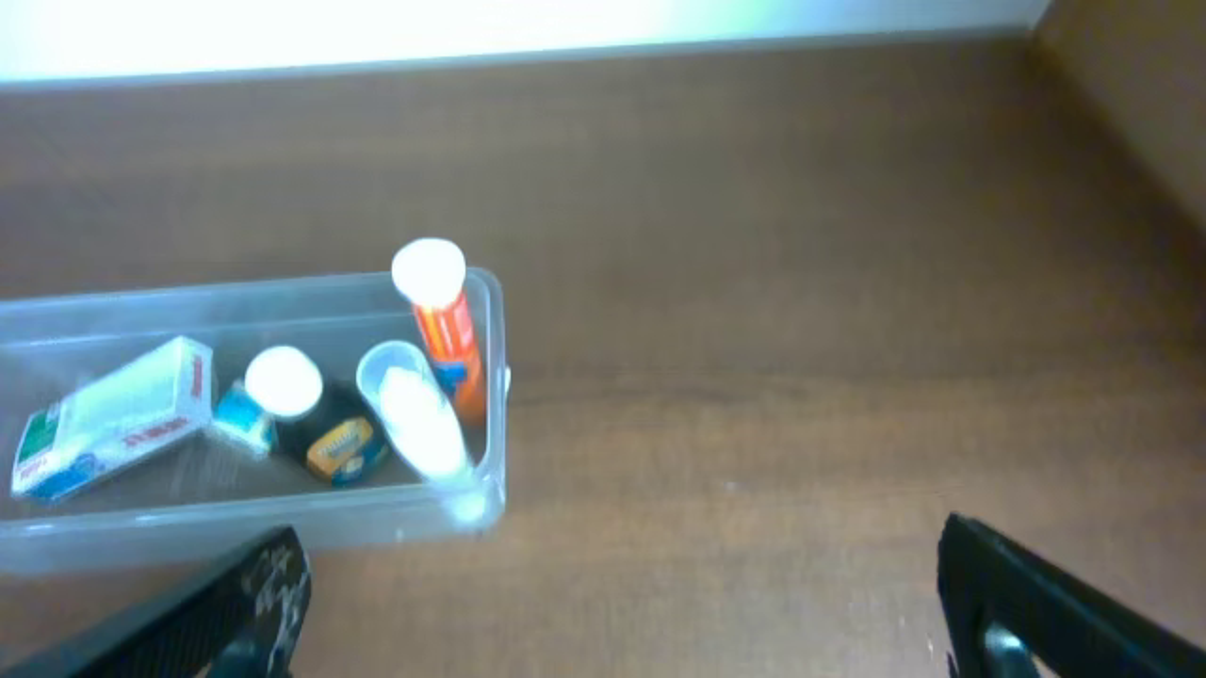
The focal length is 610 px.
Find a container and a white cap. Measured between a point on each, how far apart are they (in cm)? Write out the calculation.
Container: pixel (57, 535), depth: about 31.2 cm
White cap: pixel (428, 262), depth: about 29.6 cm
Difference in the image plane: about 24.0 cm
Depth difference = 31.2 - 29.6 = 1.6 cm
Total distance = sqrt(difference in the image plane^2 + depth difference^2) = sqrt(24.0^2 + 1.6^2) = 24.1 cm
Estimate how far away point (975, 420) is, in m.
0.41
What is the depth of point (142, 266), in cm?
47.9
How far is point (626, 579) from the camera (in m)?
0.35
